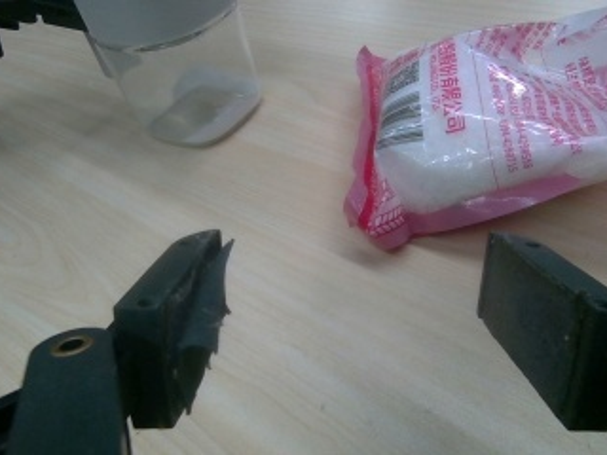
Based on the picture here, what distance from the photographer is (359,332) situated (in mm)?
166

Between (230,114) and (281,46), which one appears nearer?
(230,114)

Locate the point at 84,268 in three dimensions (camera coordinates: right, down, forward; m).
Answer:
(-0.113, 0.021, 0.214)

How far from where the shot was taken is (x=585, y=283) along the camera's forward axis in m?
0.07

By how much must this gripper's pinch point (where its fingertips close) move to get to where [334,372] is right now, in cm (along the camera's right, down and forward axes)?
(0.0, 4.7, 4.5)

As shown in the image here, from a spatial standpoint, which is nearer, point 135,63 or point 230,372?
point 230,372

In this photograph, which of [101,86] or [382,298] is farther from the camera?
[101,86]

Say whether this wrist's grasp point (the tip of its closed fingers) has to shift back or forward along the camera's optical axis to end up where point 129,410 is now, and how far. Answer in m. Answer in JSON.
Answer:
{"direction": "back", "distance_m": 0.044}

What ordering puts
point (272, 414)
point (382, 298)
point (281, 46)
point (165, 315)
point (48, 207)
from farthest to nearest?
point (281, 46), point (48, 207), point (382, 298), point (272, 414), point (165, 315)

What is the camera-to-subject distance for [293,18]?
1.230 ft

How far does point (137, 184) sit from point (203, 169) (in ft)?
0.14

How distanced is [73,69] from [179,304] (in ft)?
1.28

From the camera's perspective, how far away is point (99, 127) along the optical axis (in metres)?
0.30

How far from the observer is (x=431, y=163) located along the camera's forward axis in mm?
164

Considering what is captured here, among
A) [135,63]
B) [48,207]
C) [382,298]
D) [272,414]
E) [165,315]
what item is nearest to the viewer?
[165,315]

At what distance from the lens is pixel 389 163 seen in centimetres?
17.4

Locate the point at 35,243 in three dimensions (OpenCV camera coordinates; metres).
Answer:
(-0.150, 0.009, 0.232)

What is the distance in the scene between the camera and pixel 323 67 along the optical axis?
1.012 feet

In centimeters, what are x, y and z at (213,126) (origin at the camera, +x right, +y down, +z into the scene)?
(-5.5, -6.3, 25.6)

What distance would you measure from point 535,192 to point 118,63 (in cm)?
22.4

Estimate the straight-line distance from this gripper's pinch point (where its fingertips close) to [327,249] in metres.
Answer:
0.08

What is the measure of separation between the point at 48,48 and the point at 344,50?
309 millimetres

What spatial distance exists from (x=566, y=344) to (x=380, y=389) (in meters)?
0.09

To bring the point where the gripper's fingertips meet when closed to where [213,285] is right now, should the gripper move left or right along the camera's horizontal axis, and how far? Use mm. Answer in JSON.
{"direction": "left", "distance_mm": 30}

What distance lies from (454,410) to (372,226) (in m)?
0.08

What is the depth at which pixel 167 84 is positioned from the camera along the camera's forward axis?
235mm

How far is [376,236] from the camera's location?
0.17 metres
